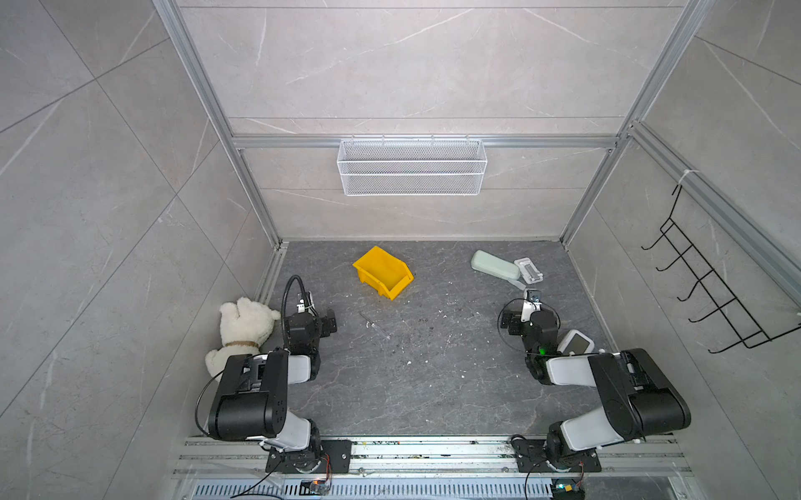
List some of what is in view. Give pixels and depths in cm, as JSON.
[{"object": "black wire hook rack", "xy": [749, 334], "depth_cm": 59.4}, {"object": "clear plastic box", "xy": [531, 273], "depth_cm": 111.0}, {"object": "white wire mesh basket", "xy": [361, 172], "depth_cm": 95.8}]
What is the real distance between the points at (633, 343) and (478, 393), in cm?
50.6
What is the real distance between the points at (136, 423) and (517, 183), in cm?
122.8
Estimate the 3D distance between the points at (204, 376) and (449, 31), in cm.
107.9
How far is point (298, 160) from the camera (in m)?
1.007
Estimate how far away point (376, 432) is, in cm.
79.1
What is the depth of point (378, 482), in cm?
72.0
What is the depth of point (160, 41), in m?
0.696
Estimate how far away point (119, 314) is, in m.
0.592
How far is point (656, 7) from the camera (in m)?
0.710
